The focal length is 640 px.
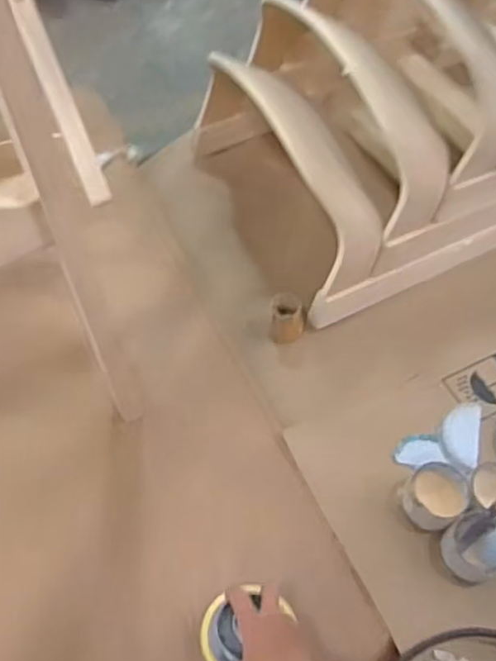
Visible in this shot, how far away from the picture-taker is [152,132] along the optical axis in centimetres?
233.6

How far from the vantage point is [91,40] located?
2.502 meters

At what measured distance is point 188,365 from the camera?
101.9 cm

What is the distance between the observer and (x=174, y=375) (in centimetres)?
100.3

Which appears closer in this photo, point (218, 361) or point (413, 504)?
point (413, 504)

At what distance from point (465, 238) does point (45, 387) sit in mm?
727

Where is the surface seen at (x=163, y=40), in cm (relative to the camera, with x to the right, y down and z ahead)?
(-35.0, -118.8, 268.2)

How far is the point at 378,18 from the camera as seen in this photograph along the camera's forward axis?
4.303 ft

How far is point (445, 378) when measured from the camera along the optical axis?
3.343 feet

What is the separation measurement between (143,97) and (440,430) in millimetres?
1837

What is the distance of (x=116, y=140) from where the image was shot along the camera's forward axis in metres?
1.375

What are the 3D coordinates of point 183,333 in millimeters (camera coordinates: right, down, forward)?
(-108, 6, 1056)

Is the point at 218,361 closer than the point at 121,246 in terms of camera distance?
Yes

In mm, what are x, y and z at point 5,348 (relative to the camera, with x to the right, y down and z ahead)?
(-389, 30, 1012)

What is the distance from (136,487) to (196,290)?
37.0cm

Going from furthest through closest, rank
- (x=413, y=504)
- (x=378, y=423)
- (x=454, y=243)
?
(x=454, y=243), (x=378, y=423), (x=413, y=504)

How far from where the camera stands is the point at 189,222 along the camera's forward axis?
49.92 inches

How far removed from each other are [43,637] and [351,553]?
0.424 meters

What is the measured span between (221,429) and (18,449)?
1.018 ft

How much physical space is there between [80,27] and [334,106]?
5.814 ft

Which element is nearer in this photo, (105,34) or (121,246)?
(121,246)

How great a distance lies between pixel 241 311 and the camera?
1.104m

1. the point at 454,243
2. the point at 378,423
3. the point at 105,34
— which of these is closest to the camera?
the point at 378,423
